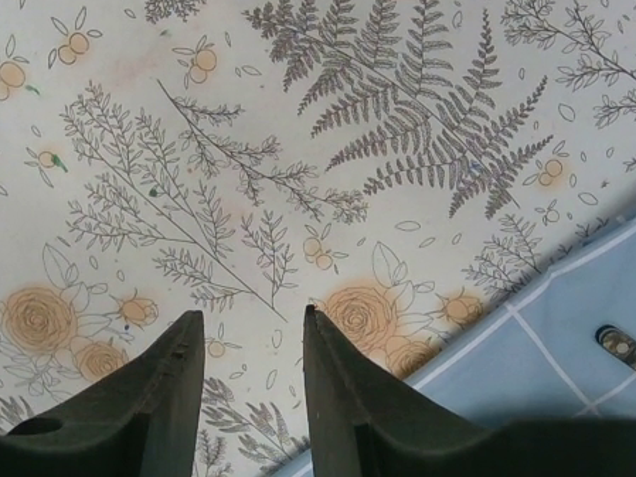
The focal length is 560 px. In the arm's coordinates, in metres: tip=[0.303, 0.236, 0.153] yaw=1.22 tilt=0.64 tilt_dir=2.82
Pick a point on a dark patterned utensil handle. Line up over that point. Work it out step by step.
Dark patterned utensil handle: at (615, 340)
Where the gripper would land: (263, 225)
Offset right in the image ≈ 0.183 m
Offset up in the image ≈ -0.058 m
Image right, in the arm's axes = (cos(yaw), sin(yaw)) = (cos(1.22), sin(1.22)) = (0.344, 0.939)
Image up, in the arm's axes = (-sin(yaw), cos(yaw)) = (-0.939, 0.344)
Move = offset right × image right + offset up × image up = 0.183 × (0.344, 0.939) + (-0.058) × (-0.939, 0.344) = (0.117, 0.152) m
Goal = tip + move = (0.303, 0.236) + (0.117, 0.152) = (0.420, 0.388) m
Length of the move = √(0.117² + 0.152²) = 0.192 m
Lined up before moving (within 0.02 m)? 0.192 ≥ 0.02, so no
